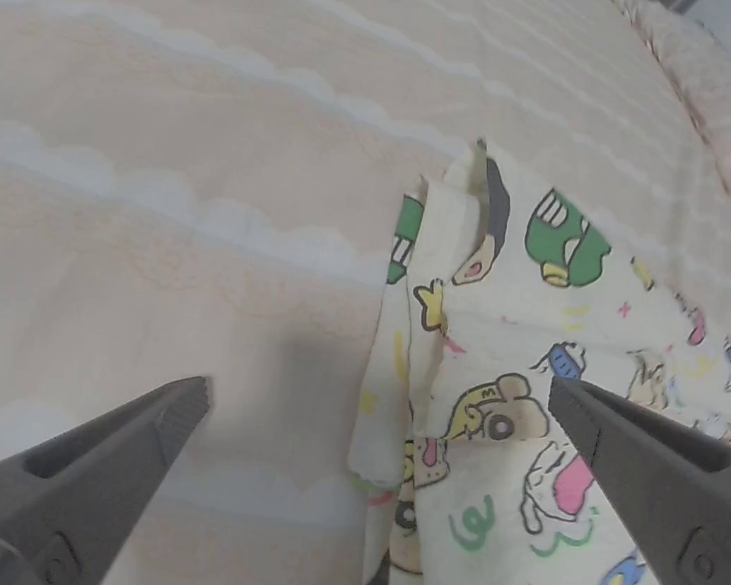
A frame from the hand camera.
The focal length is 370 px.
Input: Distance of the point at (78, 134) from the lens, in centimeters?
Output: It's about 10.0cm away.
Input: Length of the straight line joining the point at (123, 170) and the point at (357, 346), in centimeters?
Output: I get 9.7cm.
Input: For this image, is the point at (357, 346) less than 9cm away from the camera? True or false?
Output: false
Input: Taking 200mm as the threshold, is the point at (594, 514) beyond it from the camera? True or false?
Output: false
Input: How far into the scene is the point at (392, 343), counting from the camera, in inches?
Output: I'd estimate 4.8in.
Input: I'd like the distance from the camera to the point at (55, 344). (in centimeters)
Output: Somewhere near 8.5cm.
